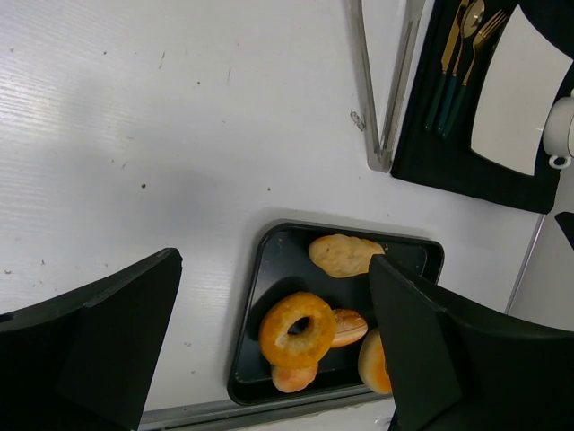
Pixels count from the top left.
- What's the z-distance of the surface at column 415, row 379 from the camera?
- Approx. 0.097 m
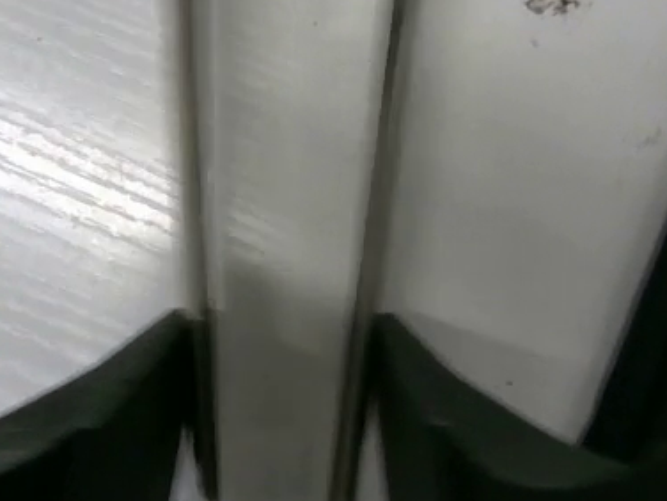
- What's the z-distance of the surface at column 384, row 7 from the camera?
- Approx. 0.149 m
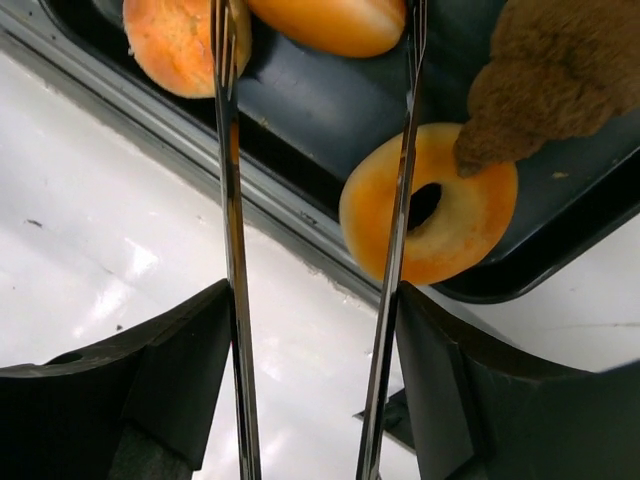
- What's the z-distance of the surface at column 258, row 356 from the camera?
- Approx. 0.370 m
